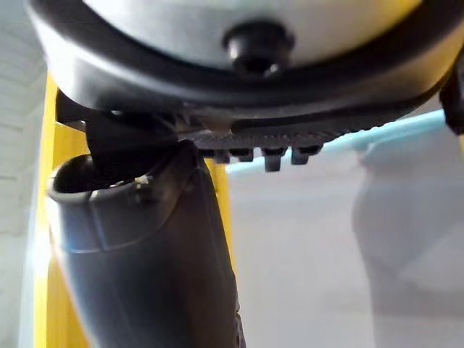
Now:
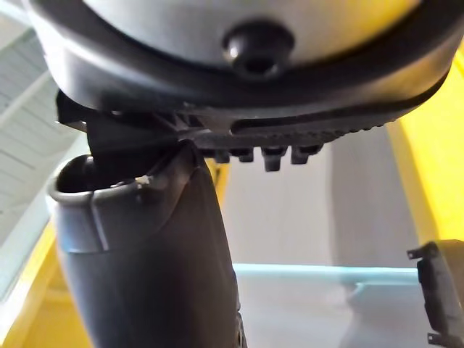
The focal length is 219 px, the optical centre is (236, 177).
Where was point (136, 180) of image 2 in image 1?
on the gripper
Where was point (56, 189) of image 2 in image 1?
on the gripper
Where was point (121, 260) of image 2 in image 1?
on the gripper
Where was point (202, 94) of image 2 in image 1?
moved
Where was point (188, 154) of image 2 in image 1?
on the gripper
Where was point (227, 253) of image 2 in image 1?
on the gripper
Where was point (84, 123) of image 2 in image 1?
on the gripper
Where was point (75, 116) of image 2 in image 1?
on the gripper
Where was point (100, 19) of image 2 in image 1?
on the gripper
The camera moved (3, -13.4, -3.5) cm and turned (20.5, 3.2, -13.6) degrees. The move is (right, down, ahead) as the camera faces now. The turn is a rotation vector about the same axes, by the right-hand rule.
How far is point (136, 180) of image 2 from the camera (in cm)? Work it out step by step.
In image 1: it moves with the camera, so can't triangulate
Depth ≈ 5.2 cm
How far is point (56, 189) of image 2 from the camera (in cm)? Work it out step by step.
In image 1: it moves with the camera, so can't triangulate
Depth ≈ 5.3 cm
